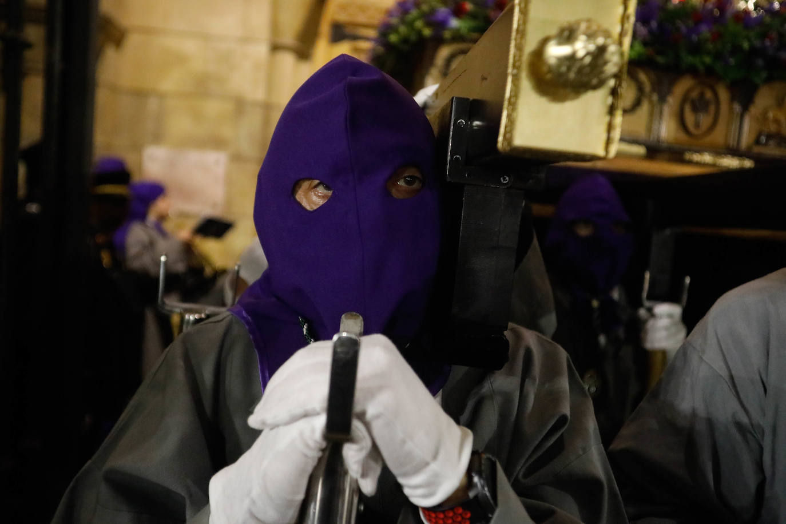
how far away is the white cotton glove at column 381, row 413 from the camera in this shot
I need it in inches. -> 39.7 inches
